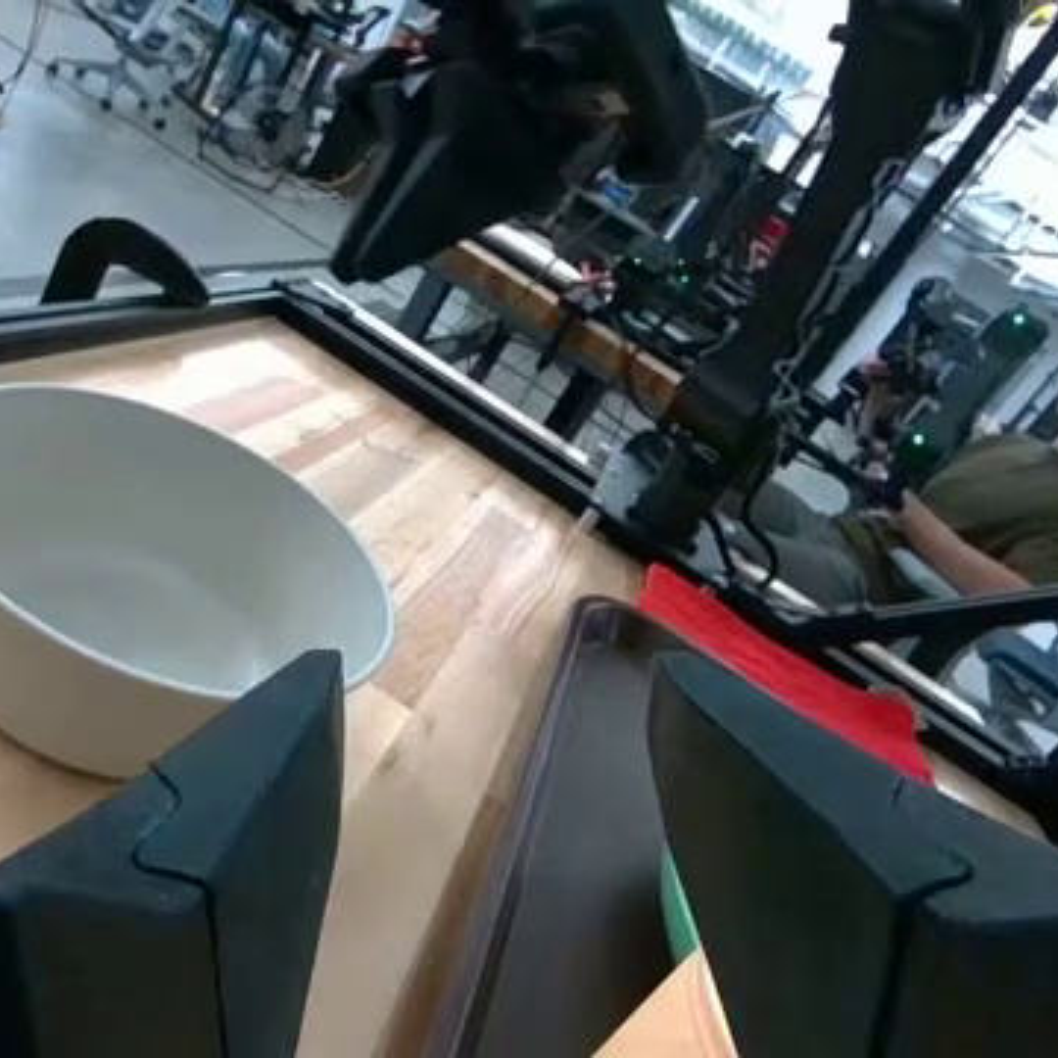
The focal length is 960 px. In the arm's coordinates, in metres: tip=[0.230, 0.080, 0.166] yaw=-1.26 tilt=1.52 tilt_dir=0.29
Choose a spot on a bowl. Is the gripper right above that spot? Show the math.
Bowl: at (139, 615)
Spot straight below the gripper: below the image
Error right in the image ≈ -0.057 m
Error up in the image ≈ 0.243 m
Image right, in the arm's axes = (cos(yaw), sin(yaw)) = (cos(-1.26), sin(-1.26)) = (0.306, -0.952)
Image up, in the arm's axes = (-sin(yaw), cos(yaw)) = (0.952, 0.306)
Move = error right × image right + error up × image up = -0.057 × (0.306, -0.952) + 0.243 × (0.952, 0.306) = (0.214, 0.129) m
Goal = tip + move = (0.230, 0.080) + (0.214, 0.129) = (0.444, 0.209) m
Distance to move = √(0.214² + 0.129²) = 0.250 m
Lined up (within 0.02 m)? 0.250 ≥ 0.02, so no
